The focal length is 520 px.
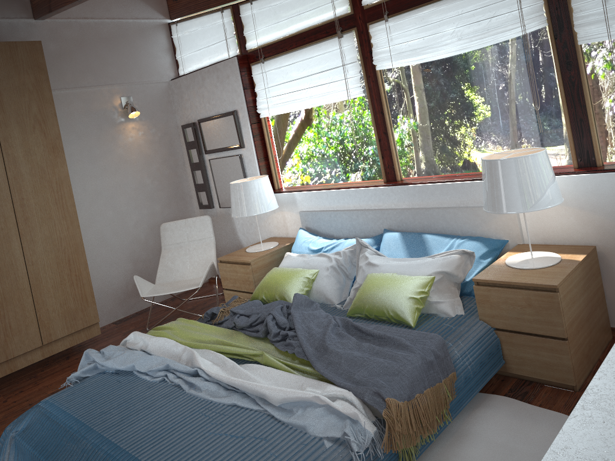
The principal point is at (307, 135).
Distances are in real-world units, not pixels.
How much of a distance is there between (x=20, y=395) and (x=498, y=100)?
379 centimetres

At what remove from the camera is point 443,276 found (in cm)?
298

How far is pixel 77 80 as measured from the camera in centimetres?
491

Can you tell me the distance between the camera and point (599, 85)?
2868 mm

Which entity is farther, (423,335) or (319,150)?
(319,150)

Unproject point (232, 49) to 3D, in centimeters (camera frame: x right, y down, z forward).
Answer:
(-71, -81, 494)

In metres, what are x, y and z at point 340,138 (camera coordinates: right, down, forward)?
(0.26, 0.03, 4.23)

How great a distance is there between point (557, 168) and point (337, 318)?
1.56 meters

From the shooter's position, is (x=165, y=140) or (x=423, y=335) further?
(x=165, y=140)

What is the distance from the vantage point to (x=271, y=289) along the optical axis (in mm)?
3531

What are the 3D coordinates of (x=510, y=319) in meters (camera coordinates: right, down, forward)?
(1.01, 0.91, 2.60)

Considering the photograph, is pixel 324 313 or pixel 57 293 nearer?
pixel 324 313

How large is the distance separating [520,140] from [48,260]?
3.49 m

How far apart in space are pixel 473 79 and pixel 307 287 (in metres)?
1.74

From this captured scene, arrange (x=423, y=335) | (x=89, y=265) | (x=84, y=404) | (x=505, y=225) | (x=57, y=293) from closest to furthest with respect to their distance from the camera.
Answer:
(x=423, y=335)
(x=84, y=404)
(x=505, y=225)
(x=57, y=293)
(x=89, y=265)

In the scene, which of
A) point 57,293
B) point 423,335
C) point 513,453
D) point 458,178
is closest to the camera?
point 513,453

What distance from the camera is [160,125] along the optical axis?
5461 mm

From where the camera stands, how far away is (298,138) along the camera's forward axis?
15.0 feet

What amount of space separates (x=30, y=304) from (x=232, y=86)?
7.83ft

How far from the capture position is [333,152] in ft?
14.1

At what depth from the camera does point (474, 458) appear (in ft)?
6.94

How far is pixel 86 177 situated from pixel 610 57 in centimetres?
428

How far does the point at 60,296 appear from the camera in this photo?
4020mm
